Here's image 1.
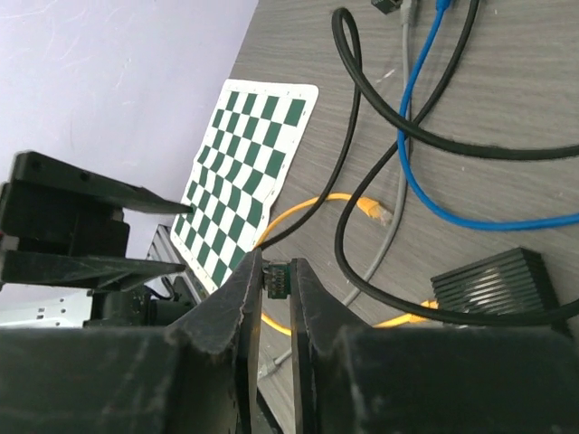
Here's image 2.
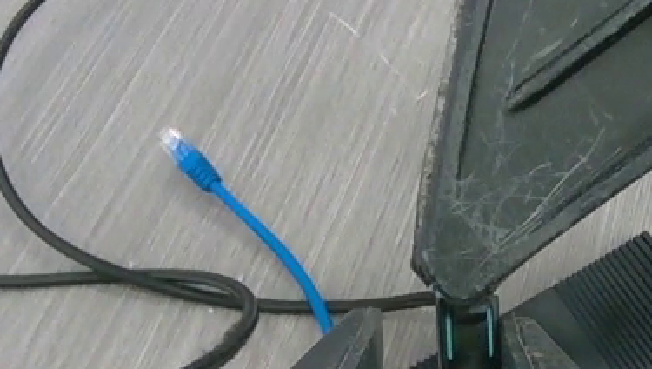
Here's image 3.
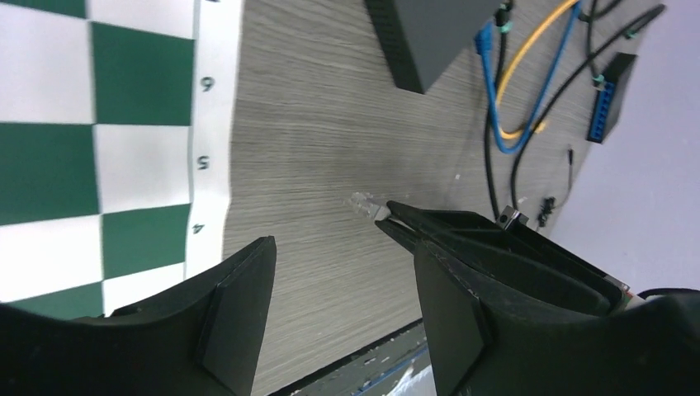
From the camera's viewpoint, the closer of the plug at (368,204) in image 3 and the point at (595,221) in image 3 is the plug at (368,204) in image 3.
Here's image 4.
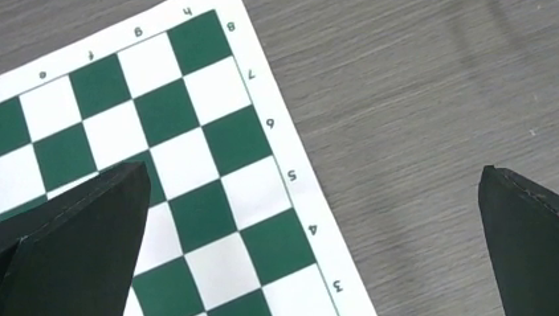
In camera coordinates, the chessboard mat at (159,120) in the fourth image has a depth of 386 mm.
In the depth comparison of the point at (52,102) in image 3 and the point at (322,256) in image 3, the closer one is the point at (52,102) in image 3.
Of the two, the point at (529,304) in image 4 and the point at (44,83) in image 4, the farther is the point at (44,83) in image 4.
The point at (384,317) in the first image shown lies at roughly 336 mm from the camera.
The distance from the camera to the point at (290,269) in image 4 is 357 mm.
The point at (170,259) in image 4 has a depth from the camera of 370 mm.
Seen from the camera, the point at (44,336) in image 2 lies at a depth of 408 mm.
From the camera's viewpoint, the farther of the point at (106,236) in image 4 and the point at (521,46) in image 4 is the point at (521,46) in image 4.
